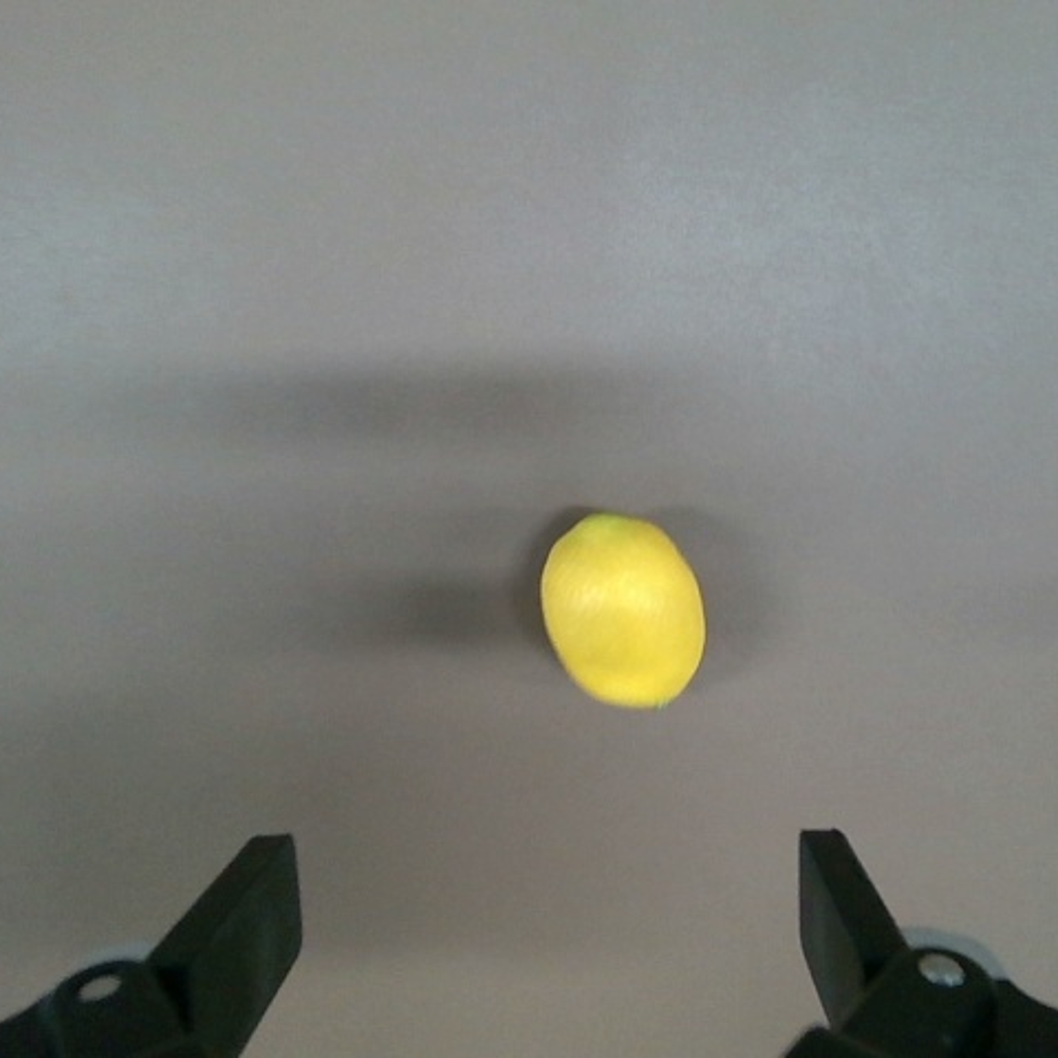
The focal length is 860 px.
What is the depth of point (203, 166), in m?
0.331
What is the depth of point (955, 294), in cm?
33.0
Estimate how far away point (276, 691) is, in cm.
37.3
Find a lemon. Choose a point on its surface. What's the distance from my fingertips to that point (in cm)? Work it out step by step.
Where the fingertips would meet: pixel (550, 843), depth ~ 16.4 cm
Lemon: pixel (624, 607), depth ~ 31.3 cm
Ahead = object depth - fingertip depth = 31.3 - 16.4 = 14.9 cm
Right of the fingertips ~ 1.7 cm
Down from the fingertips ~ -3.2 cm
Distance = sqrt(ahead**2 + right**2 + down**2) = sqrt(14.9**2 + 1.7**2 + (-3.2)**2) = 15.3 cm
